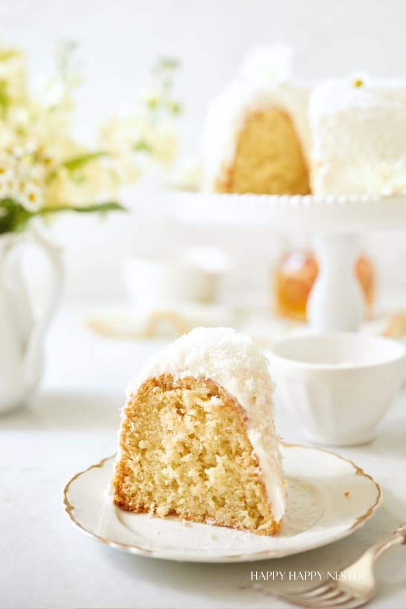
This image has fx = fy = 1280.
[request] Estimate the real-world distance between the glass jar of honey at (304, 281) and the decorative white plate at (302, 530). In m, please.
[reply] About 0.534 m.
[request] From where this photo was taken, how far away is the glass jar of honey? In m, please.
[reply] About 1.210 m.
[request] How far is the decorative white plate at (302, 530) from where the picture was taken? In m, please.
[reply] About 0.698 m.
